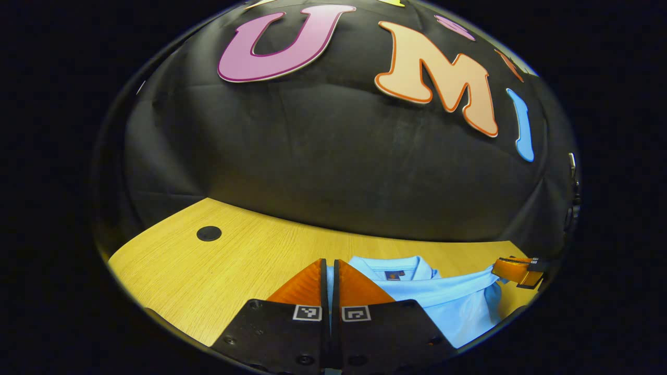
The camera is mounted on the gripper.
<question>Compute the depth of pixel 422,150 in camera coordinates. Tell me briefly.</question>
<answer>Looks like 278 millimetres.</answer>
<question>Estimate the distance that separates pixel 417,235 and pixel 251,233. Tell me briefly.</question>
<answer>Straight line: 380 millimetres.</answer>
<question>Next, the distance between pixel 355,230 and pixel 338,253. Tell me briefly.</question>
<answer>87 millimetres</answer>
<question>From this vantage point, how far off is pixel 348,73? Tell me briefly.</question>
<answer>Roughly 230 millimetres.</answer>
<question>Work out how far pixel 312,212 is from the camera's viewpoint. Tell me briefly.</question>
<answer>Roughly 353 millimetres.</answer>
<question>What's farther from the viewpoint: pixel 251,233 or pixel 355,230? Tell me briefly.</question>
<answer>Pixel 355,230, by depth.</answer>
<question>Check whether pixel 338,253 lies at a greater depth than pixel 417,235.</question>
<answer>no</answer>
